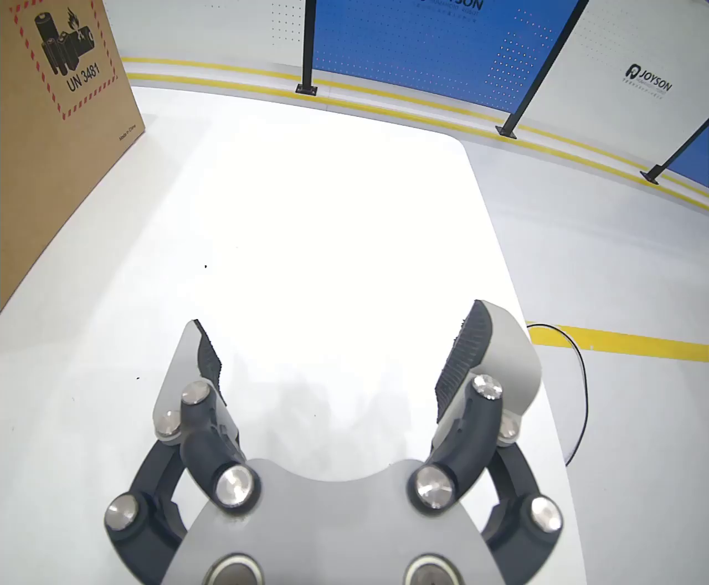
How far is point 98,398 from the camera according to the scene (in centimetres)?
16.4

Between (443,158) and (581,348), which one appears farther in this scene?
(581,348)

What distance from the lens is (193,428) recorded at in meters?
0.070

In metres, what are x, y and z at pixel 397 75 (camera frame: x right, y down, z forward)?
(0.333, -1.466, 1.736)

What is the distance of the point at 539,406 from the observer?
0.645 feet

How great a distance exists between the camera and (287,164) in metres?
0.309

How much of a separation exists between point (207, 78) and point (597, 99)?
2.660 metres

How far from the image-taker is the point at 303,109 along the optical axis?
38.4 centimetres

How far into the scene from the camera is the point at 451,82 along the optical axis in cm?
173.2

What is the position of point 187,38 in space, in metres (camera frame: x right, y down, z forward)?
(-1.046, -1.652, 1.590)

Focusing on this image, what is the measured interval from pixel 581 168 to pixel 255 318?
264.8cm

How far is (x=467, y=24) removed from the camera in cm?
145.3

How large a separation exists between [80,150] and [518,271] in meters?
1.382

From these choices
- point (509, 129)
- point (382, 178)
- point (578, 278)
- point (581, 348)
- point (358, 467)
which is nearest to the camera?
point (358, 467)

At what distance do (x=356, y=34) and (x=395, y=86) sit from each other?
15.62 inches

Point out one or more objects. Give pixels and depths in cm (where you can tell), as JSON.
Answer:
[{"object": "box", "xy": [61, 138], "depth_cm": 20.2}, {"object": "black cable", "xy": [585, 387]}]

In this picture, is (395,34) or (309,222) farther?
(395,34)

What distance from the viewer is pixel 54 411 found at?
0.156 meters
